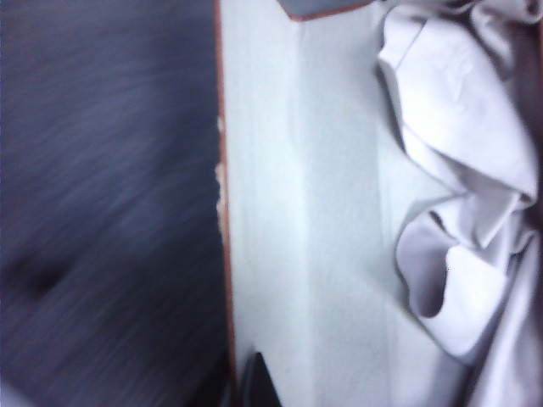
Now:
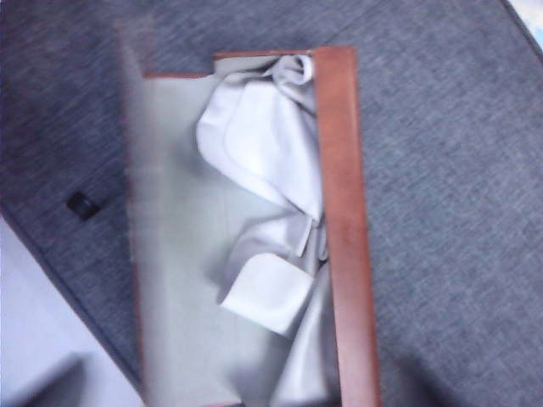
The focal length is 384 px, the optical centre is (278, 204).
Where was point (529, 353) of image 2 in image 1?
out of view
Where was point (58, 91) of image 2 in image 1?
out of view
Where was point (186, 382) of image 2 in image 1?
out of view
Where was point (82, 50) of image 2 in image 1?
out of view
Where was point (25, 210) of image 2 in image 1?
out of view
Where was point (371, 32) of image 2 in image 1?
out of view
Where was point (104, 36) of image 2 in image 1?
out of view
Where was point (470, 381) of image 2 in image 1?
out of view
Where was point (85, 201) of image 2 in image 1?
out of view
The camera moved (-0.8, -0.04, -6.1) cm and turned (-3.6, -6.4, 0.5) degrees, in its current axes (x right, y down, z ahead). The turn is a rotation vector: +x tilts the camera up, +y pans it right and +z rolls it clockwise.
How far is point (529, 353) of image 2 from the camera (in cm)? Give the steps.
In image 1: out of view, so can't triangulate
Depth by eye ≈ 20.7 cm
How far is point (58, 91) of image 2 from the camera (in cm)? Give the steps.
In image 1: out of view, so can't triangulate
Depth by eye ≈ 17.6 cm
